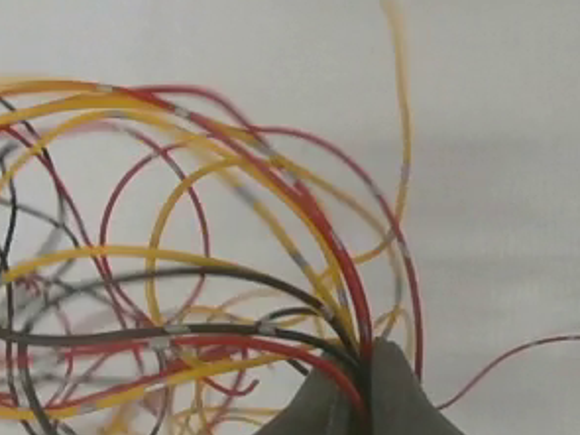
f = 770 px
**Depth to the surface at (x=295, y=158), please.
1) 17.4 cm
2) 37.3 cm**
2)

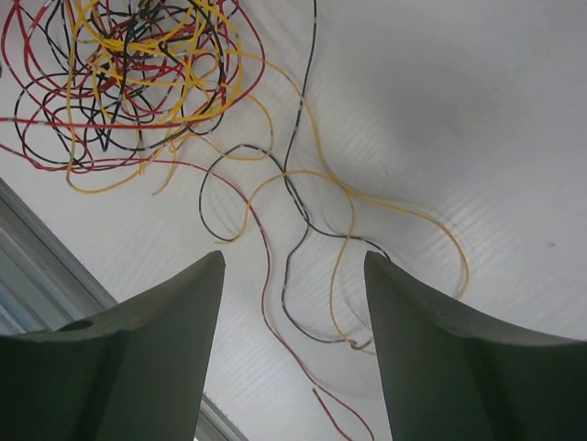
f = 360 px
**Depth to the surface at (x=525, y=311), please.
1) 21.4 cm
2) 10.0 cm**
1)

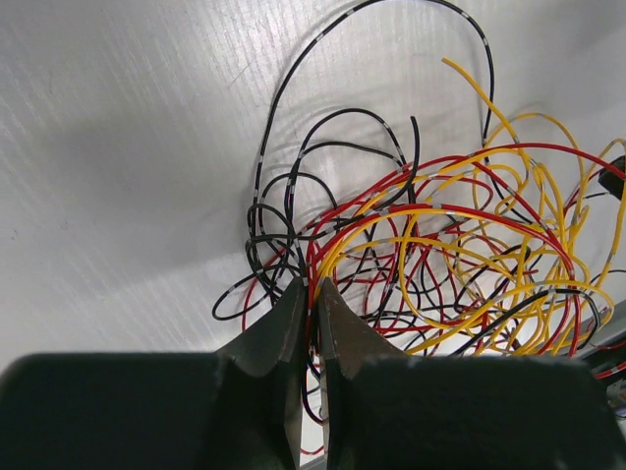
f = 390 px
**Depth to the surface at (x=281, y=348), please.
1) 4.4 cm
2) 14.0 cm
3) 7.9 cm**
3)

